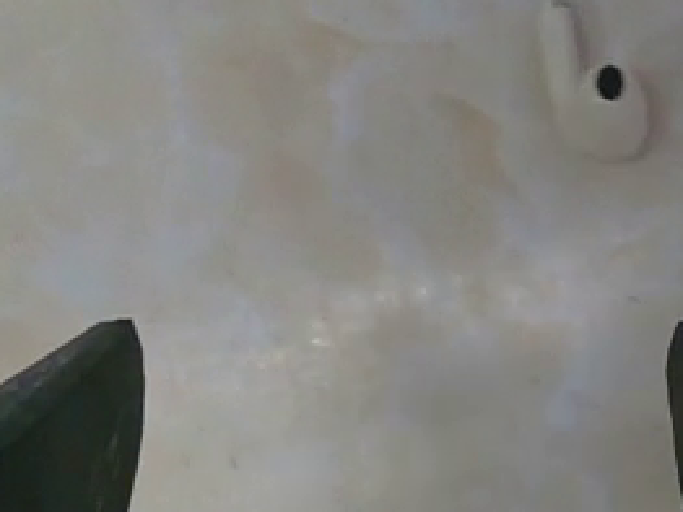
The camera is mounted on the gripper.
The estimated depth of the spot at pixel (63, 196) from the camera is 0.230 m.
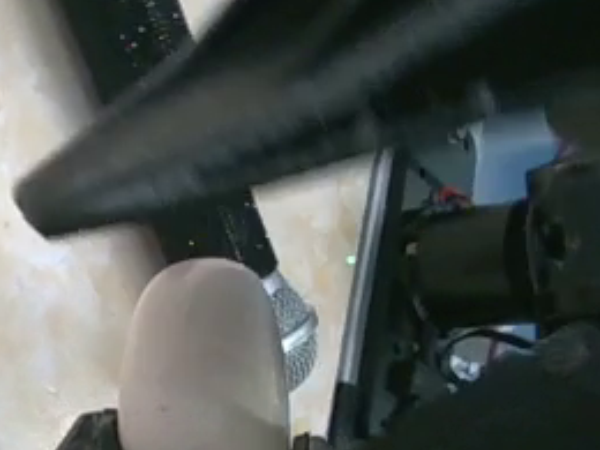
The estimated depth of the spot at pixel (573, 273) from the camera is 0.449 m.
